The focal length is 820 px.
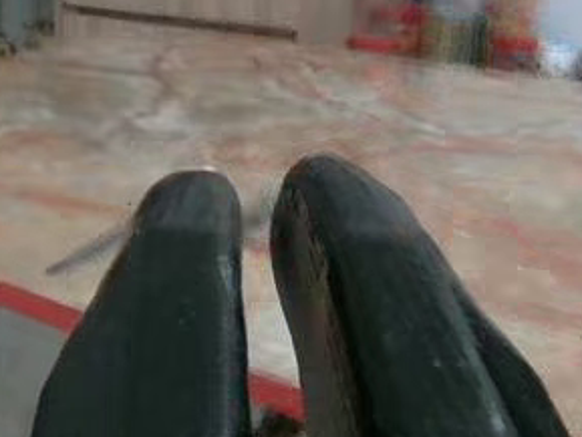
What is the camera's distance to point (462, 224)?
64.0 cm

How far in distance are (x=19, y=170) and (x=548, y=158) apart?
0.511 m

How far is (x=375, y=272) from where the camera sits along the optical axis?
75mm

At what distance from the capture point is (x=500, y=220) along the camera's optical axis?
65.6 centimetres

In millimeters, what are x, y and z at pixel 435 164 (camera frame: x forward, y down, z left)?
(783, -53, -135)

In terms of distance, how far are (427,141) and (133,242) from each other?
789 millimetres

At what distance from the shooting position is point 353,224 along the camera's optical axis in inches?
3.21

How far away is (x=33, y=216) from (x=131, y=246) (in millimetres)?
527

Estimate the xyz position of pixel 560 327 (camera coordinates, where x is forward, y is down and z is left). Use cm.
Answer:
(50.4, 6.2, -15.6)

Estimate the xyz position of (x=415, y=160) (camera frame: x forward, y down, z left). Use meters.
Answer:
(0.791, -0.057, -0.117)

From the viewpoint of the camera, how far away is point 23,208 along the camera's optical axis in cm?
59.2

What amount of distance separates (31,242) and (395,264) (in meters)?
0.503

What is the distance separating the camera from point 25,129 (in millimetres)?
781

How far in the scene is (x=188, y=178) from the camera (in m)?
0.096

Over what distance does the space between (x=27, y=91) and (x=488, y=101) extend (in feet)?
1.845

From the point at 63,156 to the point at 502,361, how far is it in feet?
2.254

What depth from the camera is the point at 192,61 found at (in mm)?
1145

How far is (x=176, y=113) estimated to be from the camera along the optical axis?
34.48 inches
